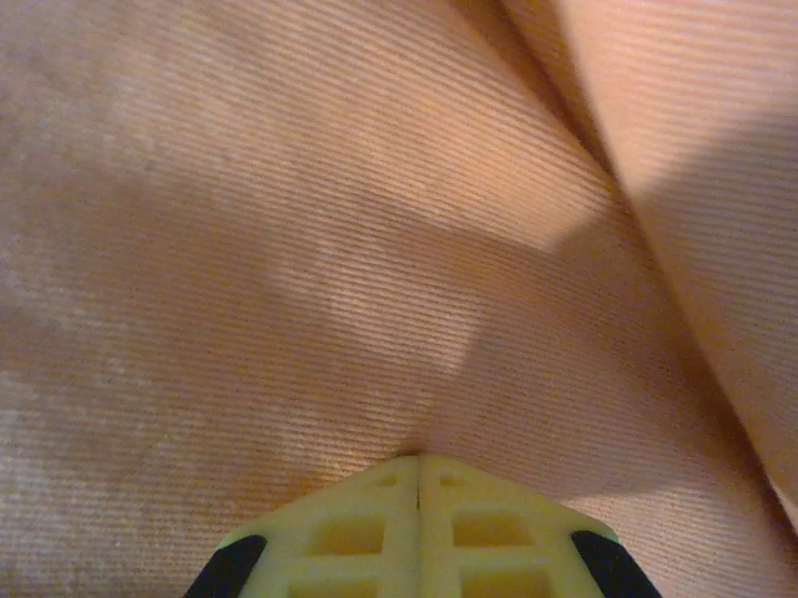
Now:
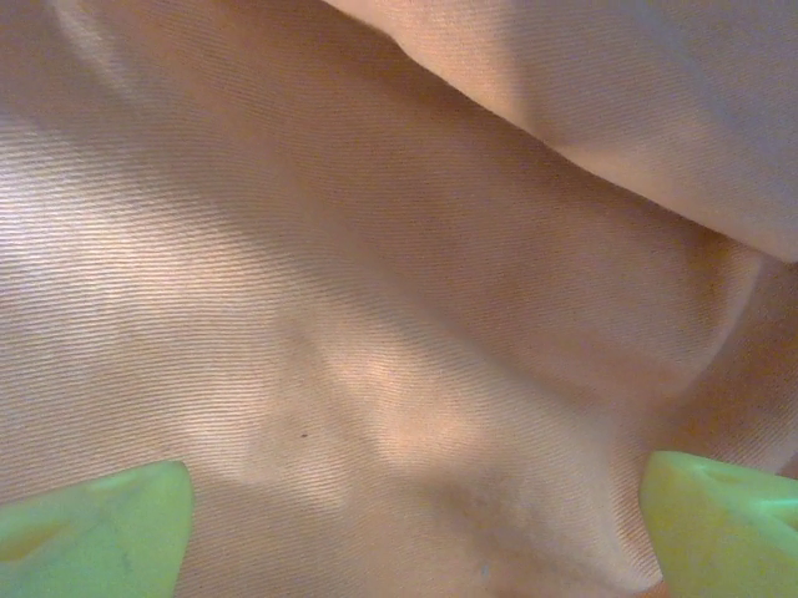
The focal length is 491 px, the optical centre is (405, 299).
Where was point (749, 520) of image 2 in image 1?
on the gripper
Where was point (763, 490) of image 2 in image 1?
on the gripper
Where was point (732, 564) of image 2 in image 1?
on the gripper
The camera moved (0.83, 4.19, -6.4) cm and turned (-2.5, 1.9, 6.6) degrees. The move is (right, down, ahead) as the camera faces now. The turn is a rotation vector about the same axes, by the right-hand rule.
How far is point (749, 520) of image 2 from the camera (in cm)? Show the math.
In image 1: it moves with the camera, so can't triangulate
Depth ≈ 6.5 cm
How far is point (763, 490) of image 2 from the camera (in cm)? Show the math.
In image 1: it moves with the camera, so can't triangulate
Depth ≈ 7.2 cm
